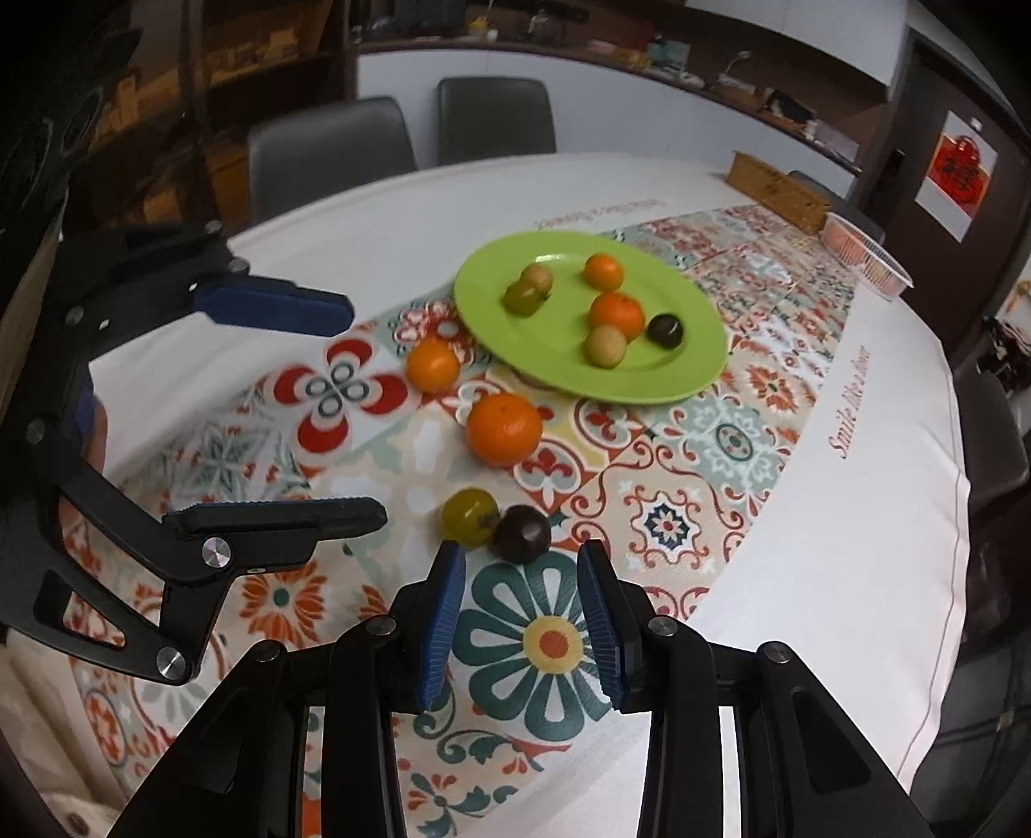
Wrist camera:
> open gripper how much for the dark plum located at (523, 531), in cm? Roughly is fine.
3
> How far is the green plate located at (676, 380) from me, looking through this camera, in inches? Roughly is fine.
10
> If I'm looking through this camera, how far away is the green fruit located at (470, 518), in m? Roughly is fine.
0.18
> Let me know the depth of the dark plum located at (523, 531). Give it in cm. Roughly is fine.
18
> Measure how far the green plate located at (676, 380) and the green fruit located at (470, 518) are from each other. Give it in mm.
165
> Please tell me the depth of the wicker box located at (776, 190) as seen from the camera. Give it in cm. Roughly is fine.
64
